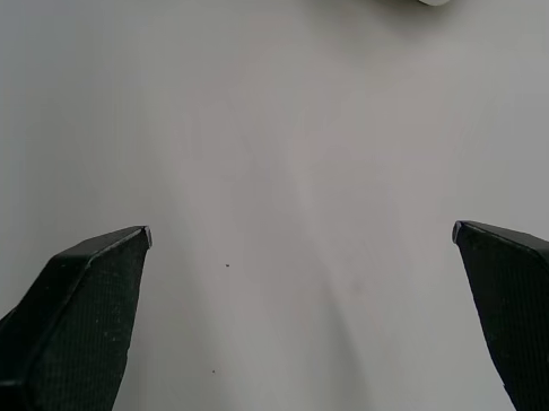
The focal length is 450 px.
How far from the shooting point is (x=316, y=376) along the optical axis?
0.162m

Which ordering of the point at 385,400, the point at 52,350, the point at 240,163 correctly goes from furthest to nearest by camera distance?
the point at 240,163 → the point at 385,400 → the point at 52,350

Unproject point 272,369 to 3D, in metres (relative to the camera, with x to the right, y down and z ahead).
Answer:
(-0.001, 0.060, 0.163)

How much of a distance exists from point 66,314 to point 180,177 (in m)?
0.135

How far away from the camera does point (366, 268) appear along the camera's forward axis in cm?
17.8

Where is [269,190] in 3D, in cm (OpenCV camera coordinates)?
(-0.2, -0.7, 19.4)

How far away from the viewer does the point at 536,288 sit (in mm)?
70

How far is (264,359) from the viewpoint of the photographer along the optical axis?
16.4 cm

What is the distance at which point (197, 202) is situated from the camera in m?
0.191

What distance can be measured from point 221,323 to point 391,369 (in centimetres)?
6.5

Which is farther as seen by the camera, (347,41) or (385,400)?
(347,41)

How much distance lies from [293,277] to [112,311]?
0.105 metres

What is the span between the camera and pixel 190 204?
19.0cm

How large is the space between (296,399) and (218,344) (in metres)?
0.034

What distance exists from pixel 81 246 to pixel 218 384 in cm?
9.7

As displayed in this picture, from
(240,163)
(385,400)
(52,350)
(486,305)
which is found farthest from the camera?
(240,163)

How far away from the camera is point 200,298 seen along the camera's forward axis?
0.173m

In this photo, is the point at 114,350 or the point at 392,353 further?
the point at 392,353

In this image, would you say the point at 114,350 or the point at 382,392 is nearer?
the point at 114,350

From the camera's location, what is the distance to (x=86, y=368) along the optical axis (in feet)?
0.225

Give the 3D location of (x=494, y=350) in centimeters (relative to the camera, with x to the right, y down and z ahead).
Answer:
(4.2, 2.8, 8.2)

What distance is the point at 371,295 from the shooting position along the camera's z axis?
17.3 centimetres

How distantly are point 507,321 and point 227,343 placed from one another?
0.363 ft
